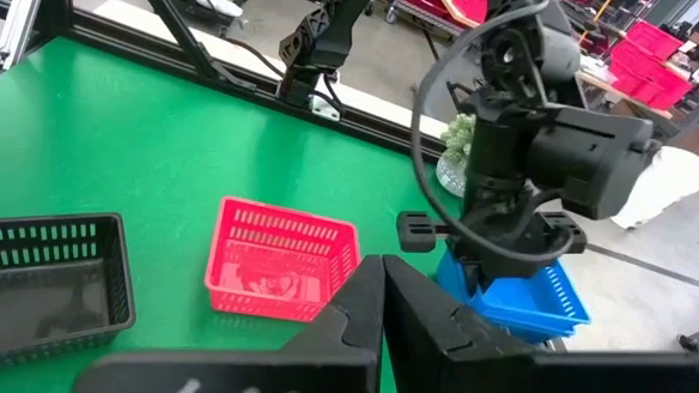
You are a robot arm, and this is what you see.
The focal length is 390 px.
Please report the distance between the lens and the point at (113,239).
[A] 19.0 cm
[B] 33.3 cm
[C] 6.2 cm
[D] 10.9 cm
[B]
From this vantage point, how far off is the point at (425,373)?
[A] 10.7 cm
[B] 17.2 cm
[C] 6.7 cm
[C]
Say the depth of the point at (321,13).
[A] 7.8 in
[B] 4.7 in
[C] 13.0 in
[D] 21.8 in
[D]
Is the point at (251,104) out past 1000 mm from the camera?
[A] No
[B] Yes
[A]
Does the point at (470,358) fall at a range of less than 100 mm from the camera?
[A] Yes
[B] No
[A]
